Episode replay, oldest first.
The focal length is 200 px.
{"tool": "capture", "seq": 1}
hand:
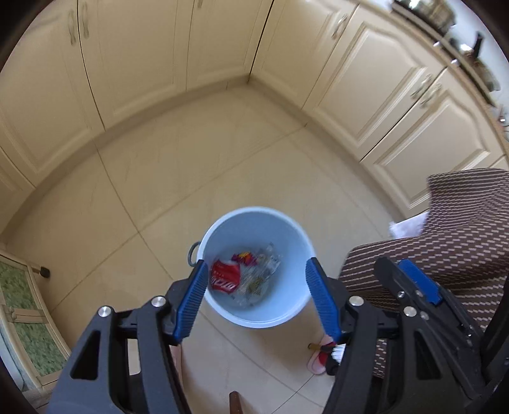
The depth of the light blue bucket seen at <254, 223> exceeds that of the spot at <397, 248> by 18 centimetres.
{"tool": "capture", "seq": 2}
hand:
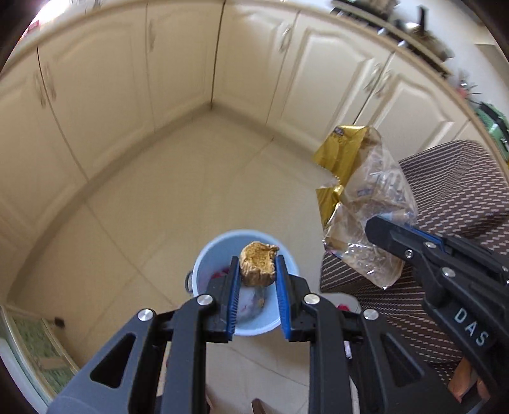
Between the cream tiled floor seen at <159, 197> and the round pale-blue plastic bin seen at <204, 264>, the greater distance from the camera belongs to the cream tiled floor.
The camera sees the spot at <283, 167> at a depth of 98 centimetres.
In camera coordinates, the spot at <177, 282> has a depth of 61 centimetres.
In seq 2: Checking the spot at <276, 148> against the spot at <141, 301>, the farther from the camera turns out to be the spot at <276, 148>.
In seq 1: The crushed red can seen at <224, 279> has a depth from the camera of 54 centimetres.
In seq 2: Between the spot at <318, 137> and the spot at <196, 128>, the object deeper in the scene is the spot at <196, 128>.
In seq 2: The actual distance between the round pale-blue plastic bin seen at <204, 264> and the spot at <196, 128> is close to 88 centimetres.
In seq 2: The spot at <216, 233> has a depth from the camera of 73 centimetres.
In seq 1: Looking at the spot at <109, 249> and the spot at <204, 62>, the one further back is the spot at <204, 62>.
